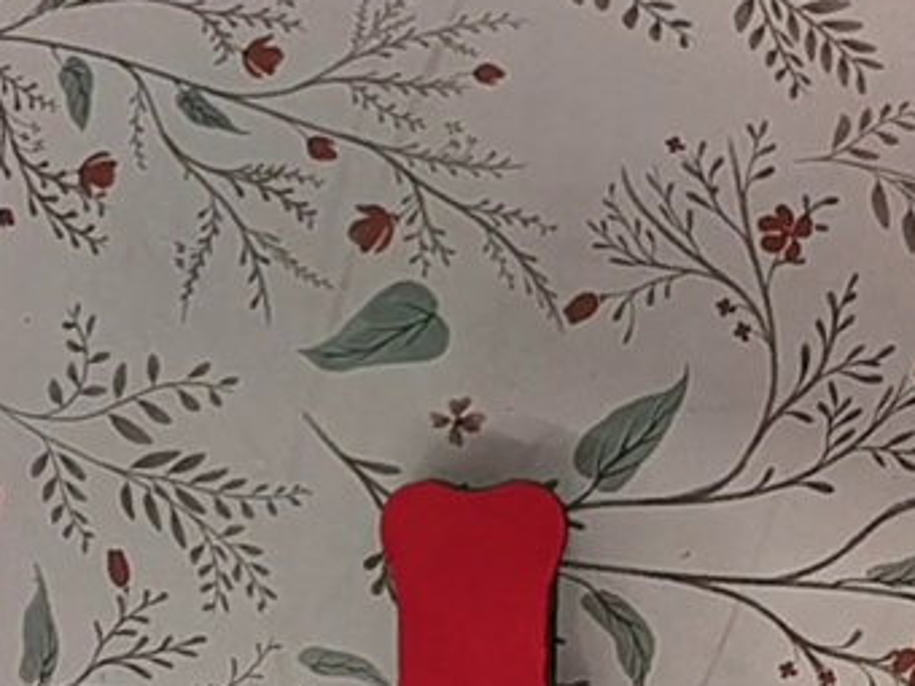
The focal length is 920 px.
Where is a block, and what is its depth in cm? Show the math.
Location: (474, 638)
Opposite edges: (398, 641), (556, 643)
Apparent size = √((556 - 398)² + (643 - 641)²) = 158 px
Physical size ≈ 3.3 cm
Distance = focal length · physical size / apparent size = 920 · 3.3 / 158 = 19.2 cm
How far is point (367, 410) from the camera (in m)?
0.210
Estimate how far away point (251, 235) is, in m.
0.219
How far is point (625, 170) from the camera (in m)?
0.208
